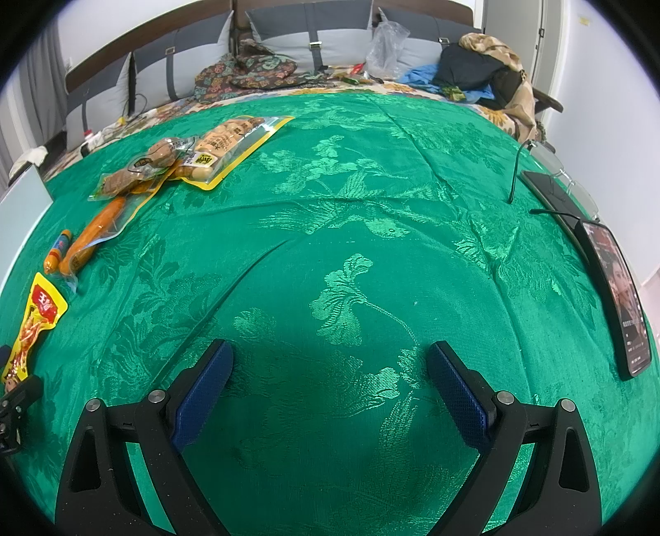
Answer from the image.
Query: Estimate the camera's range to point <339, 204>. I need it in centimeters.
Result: 17.9 cm
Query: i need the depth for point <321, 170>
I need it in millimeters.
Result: 209 mm
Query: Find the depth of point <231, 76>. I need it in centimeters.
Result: 75.8 cm
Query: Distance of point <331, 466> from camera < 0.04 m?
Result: no
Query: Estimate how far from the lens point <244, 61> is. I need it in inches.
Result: 31.1 in
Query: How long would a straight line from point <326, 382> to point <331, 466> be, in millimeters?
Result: 39 mm
